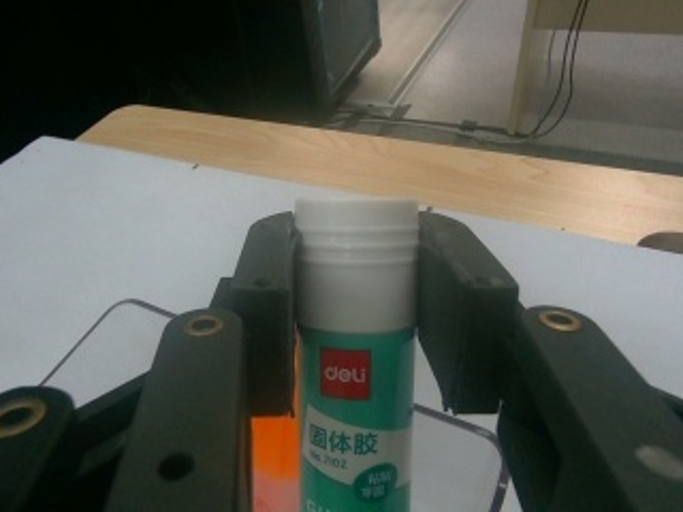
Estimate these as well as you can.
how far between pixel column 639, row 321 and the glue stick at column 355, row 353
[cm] approx. 21.2 cm
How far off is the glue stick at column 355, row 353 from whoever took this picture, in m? approx. 0.089 m
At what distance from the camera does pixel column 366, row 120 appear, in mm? approx. 1554 mm
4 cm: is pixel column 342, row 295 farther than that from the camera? yes
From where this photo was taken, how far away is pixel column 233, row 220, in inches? approx. 12.9 in
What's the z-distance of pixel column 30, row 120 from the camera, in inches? approx. 35.4 in
